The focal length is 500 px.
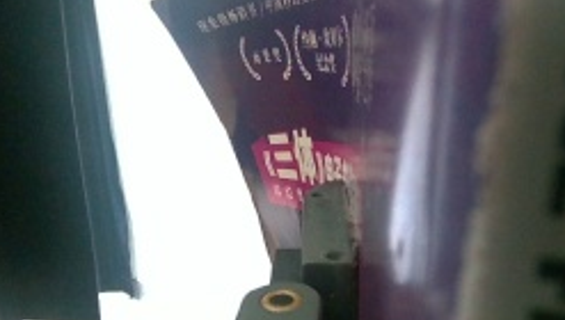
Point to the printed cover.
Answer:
(298, 90)

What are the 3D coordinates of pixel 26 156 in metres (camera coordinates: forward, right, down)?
(1.409, -0.691, -0.007)

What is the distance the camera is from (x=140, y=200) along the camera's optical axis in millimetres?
1942

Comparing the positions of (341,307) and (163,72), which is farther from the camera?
(163,72)

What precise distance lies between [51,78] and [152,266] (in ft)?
2.979

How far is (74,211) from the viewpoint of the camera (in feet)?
4.713

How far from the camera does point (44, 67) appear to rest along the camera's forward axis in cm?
135.6

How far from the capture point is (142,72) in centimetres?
181.5

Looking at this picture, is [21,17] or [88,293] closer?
[21,17]

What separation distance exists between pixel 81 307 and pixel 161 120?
69.1 cm

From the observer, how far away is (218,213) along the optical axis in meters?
1.867

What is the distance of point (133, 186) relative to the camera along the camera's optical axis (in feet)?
6.356

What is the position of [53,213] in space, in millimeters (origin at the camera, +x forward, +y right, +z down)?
(1441, -637, 153)

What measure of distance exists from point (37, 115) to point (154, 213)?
2.181 feet

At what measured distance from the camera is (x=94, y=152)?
1827 millimetres

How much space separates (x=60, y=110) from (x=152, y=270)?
855 mm

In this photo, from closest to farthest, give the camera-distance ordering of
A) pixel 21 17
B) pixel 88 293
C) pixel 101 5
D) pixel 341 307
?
pixel 341 307, pixel 21 17, pixel 88 293, pixel 101 5

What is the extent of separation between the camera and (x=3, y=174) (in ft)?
4.674
